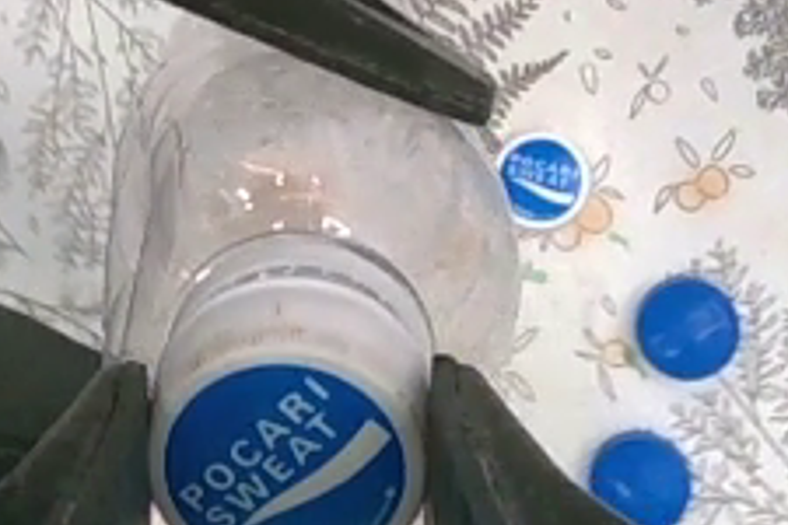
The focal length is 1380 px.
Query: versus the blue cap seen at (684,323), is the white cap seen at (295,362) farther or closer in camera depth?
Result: closer
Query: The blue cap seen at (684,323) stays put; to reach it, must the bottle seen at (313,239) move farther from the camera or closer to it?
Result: farther
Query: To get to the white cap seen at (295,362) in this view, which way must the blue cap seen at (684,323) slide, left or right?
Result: left
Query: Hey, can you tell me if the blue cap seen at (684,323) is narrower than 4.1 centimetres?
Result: yes
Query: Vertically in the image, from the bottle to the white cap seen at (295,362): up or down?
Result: down
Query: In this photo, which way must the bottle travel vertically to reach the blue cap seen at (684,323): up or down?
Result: down
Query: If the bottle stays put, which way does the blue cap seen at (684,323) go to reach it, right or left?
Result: left
